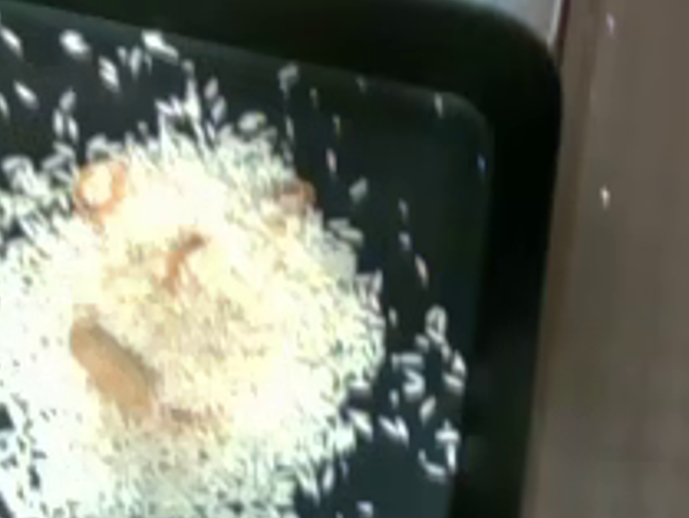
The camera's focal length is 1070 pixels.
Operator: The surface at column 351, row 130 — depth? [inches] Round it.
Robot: ~13 inches.
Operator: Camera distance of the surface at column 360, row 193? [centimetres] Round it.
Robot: ~33 centimetres.
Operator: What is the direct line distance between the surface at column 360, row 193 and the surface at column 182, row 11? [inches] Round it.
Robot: ~3 inches.
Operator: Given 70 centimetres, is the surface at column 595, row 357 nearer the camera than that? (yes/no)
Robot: Yes.
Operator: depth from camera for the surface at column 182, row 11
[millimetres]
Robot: ~327 millimetres.
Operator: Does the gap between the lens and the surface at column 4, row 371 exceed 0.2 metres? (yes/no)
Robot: Yes.
